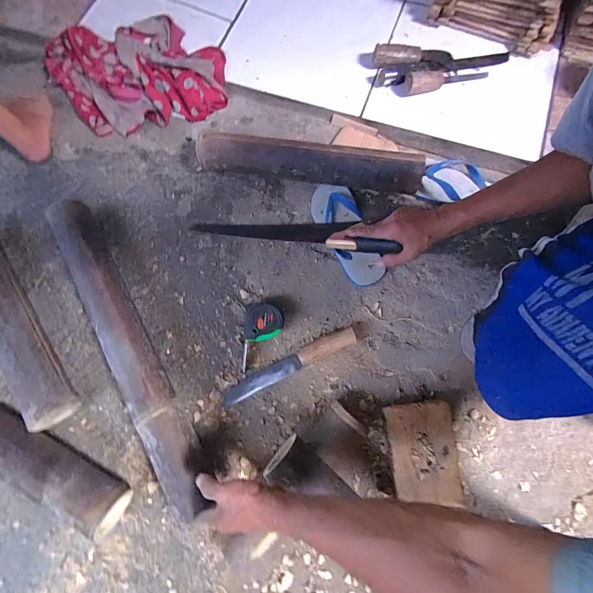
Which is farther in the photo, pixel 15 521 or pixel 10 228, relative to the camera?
pixel 10 228

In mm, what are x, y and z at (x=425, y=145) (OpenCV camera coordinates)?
(299, -351, 683)

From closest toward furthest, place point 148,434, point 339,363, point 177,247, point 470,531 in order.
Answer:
point 470,531
point 148,434
point 339,363
point 177,247

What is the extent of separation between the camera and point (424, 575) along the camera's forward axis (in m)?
0.248

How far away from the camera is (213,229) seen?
2.238 ft

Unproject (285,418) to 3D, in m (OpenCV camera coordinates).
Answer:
(-0.021, 0.238, 0.575)

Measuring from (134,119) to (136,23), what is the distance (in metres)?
0.260

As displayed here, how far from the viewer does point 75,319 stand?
629mm

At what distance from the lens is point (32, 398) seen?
0.510 m

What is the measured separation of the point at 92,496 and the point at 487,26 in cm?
126.0

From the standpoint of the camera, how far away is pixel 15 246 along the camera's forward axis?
663 mm

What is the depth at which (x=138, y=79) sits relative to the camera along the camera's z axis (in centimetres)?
69.1

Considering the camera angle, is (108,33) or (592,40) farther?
(108,33)

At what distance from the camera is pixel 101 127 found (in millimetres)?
721

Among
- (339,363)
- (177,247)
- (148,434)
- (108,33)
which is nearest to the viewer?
(148,434)

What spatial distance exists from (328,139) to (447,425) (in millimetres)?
671

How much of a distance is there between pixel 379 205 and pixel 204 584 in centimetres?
80.5

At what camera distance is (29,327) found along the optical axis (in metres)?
0.567

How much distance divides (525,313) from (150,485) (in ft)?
2.113

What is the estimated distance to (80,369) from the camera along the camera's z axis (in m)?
0.602

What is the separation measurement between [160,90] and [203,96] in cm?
10.1

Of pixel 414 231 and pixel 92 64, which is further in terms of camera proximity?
pixel 92 64

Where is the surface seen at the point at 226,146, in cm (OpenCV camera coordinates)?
(-15.0, -32.1, 62.8)
